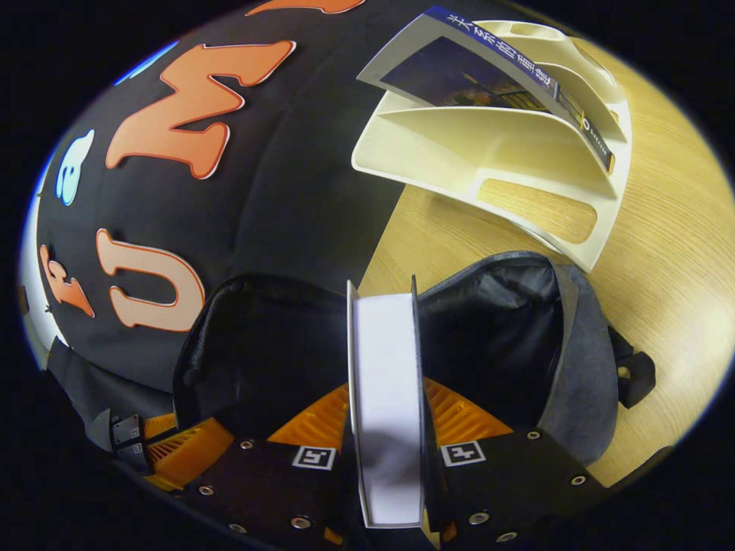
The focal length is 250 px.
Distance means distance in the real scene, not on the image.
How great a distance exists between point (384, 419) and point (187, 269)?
1.699ft

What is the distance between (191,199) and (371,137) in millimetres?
344

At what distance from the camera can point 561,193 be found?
199 mm

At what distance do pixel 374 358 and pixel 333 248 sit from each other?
44.3 cm

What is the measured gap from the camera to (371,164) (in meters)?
0.263

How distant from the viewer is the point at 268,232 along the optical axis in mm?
454

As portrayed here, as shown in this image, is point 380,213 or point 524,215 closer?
point 524,215

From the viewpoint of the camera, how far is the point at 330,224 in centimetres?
50.1

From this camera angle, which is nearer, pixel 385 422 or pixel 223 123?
pixel 385 422

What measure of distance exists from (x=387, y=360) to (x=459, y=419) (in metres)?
0.050

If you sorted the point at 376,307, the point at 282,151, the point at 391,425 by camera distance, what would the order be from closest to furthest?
the point at 391,425, the point at 376,307, the point at 282,151

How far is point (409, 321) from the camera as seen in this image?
0.416 ft

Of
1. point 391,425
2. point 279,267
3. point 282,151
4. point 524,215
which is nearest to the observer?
point 391,425

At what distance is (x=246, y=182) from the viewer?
377 millimetres

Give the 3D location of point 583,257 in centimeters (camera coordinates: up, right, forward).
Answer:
(2.3, 21.4, 17.2)

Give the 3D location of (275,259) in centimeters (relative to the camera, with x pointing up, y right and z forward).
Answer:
(4.0, -19.7, 49.6)

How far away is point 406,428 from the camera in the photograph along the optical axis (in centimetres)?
9.4

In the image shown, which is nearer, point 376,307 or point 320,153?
point 376,307

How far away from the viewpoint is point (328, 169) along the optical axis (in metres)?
0.423

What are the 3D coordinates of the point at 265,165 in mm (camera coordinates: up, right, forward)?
(224, -185, 373)

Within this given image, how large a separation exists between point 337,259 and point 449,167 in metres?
0.346

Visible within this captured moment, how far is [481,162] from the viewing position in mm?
283

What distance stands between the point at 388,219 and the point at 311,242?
0.605 ft
